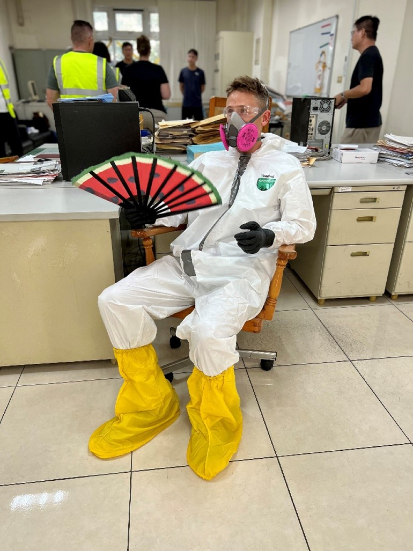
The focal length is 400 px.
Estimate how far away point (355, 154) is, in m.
2.471
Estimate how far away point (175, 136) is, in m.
2.535
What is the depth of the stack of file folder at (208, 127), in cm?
247.7
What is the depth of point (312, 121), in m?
2.512
